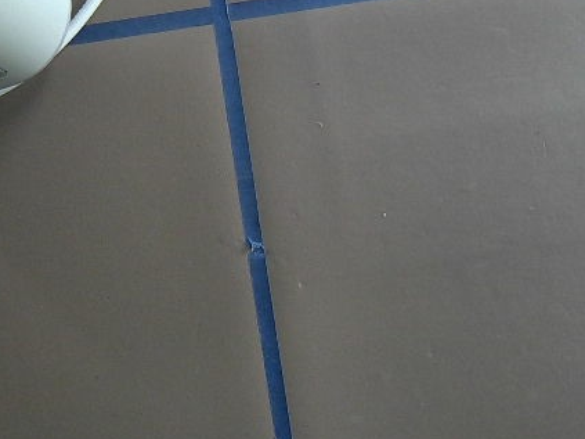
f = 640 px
(1) Estimate how far from the lens the spot at pixel [38, 162] is. (Unit: cm)
Solution: 35.1 centimetres
(2) What's the depth of the spot at pixel [569, 345] in this frame? (Unit: cm)
Solution: 38.1 centimetres
(3) Tell me how far into the scene the spot at pixel [123, 45] sits, measured from the camera. (Unit: cm)
Solution: 35.0 centimetres
(4) Where along the depth axis is the spot at pixel [253, 121], counting from the camera? (Unit: cm)
Solution: 35.9 centimetres
(5) At what distance from the camera does the spot at pixel [394, 302] appear? (Unit: cm)
Solution: 37.2 centimetres
(6) Is the spot at pixel [224, 50] out past 30 centimetres from the camera? True or false?
Solution: True
(7) how far away is the spot at pixel [410, 6] from the camera in this shot
(Unit: cm)
Solution: 36.0 centimetres
